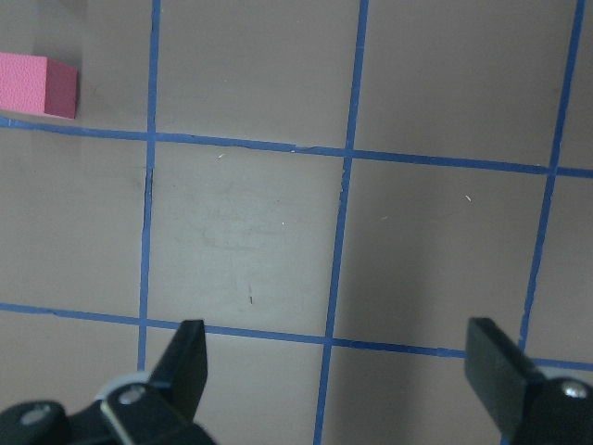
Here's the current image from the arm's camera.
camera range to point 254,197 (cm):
52.9
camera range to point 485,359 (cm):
12.7
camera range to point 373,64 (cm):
50.0
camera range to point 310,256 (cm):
53.7
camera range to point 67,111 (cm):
51.0
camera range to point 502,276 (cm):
52.9
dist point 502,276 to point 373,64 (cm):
29.8
